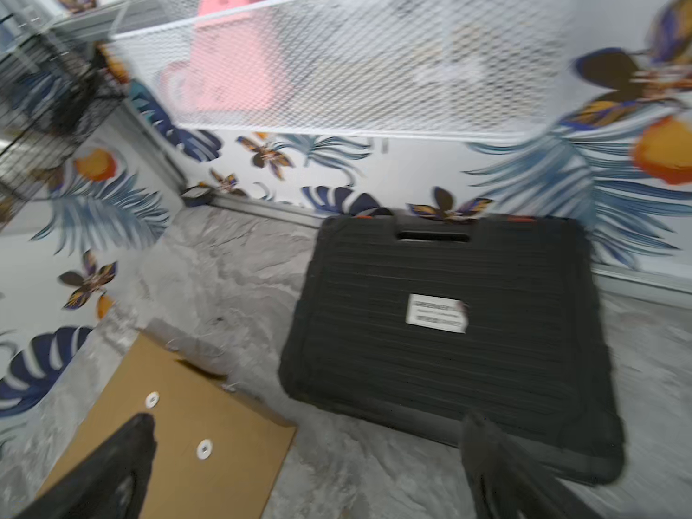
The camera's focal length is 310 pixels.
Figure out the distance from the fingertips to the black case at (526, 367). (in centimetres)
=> 34.6 centimeters.
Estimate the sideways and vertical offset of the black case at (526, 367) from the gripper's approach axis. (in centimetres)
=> Right: 23.4 centimeters; down: 16.7 centimeters.
